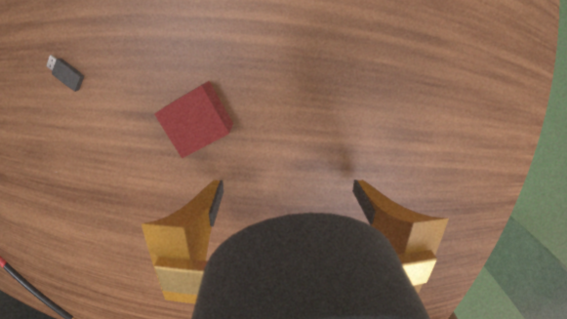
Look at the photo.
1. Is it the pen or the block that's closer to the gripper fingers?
The block
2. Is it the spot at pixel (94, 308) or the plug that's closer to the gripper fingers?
The plug
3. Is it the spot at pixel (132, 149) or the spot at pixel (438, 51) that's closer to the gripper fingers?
The spot at pixel (132, 149)
